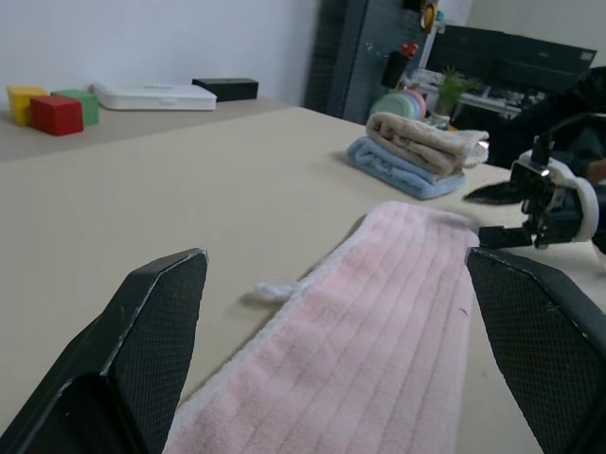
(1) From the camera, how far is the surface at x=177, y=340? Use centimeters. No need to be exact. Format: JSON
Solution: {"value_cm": 8}
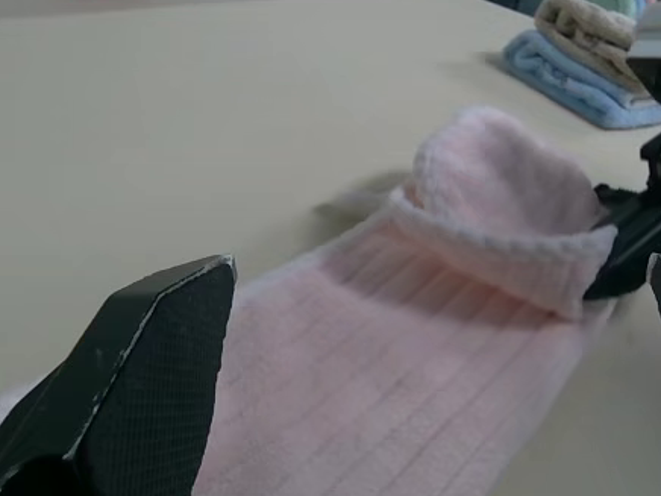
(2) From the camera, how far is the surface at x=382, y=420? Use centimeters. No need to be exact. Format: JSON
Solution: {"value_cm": 20}
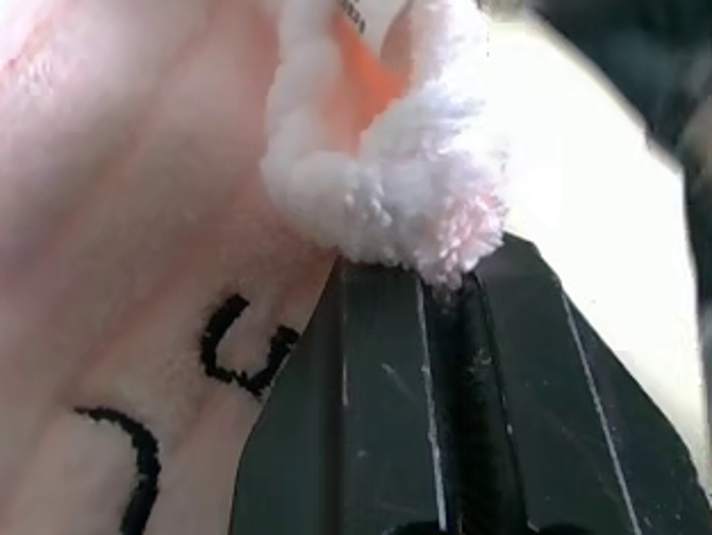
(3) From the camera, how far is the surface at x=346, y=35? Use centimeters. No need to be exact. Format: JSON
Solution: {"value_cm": 10}
